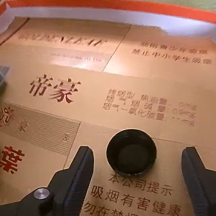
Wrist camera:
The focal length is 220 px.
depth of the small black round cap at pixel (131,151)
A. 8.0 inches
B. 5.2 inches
B.
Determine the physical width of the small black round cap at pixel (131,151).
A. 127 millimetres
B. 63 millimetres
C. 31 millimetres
C.
